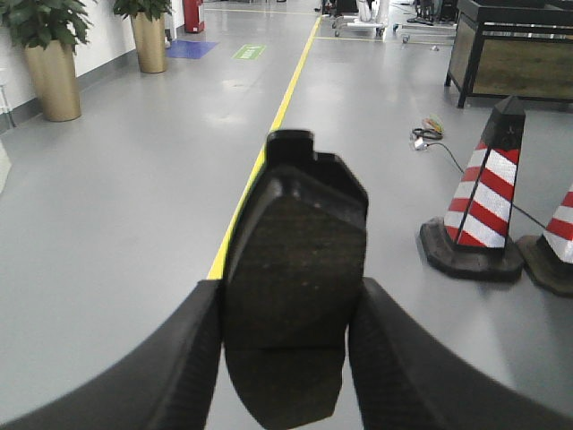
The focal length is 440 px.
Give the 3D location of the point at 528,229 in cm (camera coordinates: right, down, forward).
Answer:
(103.7, 12.5, 190.1)

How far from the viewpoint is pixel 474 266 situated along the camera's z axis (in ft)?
5.25

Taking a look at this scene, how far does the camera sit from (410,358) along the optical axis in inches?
3.24

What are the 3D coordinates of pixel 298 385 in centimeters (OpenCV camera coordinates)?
(0.4, 5.6, 13.3)

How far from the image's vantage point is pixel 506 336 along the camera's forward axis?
1454mm

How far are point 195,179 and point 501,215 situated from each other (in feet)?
4.80

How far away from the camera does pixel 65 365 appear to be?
132.1cm

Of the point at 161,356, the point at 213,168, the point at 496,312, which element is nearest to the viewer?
the point at 161,356

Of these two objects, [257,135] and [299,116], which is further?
[299,116]

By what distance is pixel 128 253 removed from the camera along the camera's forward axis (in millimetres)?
1783

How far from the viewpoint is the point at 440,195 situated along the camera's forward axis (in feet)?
7.04

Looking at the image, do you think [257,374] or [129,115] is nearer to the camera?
[257,374]

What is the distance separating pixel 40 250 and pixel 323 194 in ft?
6.47

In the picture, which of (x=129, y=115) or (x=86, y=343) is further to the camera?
(x=129, y=115)

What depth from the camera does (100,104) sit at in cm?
334.1

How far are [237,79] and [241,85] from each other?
191 millimetres

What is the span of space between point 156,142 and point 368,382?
278.3 cm

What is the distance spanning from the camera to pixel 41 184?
2.27 metres

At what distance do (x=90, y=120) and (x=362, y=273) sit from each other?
327.7cm

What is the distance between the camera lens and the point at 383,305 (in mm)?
104

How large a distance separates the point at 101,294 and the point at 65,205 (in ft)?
2.33

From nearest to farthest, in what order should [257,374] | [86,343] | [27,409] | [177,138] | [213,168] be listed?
[257,374] → [27,409] → [86,343] → [213,168] → [177,138]

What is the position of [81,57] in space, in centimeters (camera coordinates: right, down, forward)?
(-162.0, -113.7, 353.8)
